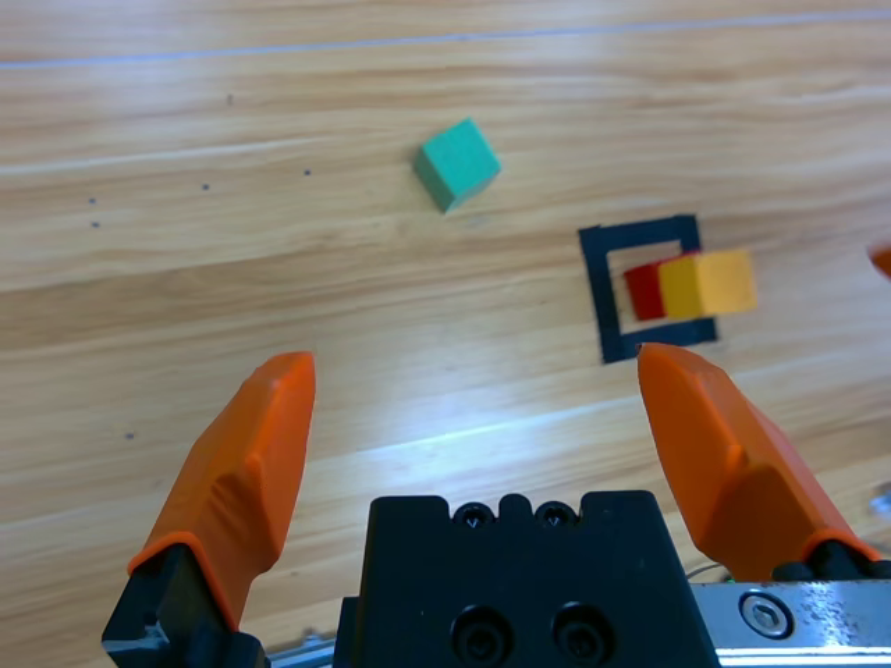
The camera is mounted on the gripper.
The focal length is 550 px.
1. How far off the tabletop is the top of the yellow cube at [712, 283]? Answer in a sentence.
Measured up from the tabletop, the highest point of the yellow cube at [712, 283] is at 8.0 centimeters.
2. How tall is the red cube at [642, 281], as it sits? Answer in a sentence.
As it sits, the red cube at [642, 281] is 3.2 centimeters tall.
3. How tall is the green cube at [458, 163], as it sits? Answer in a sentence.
The green cube at [458, 163] stands 4.1 centimeters high.
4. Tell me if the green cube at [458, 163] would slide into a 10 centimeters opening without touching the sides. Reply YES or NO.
YES
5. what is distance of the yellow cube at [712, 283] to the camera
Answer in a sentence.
The distance from the camera to the yellow cube at [712, 283] comes out to 33.9 centimeters.
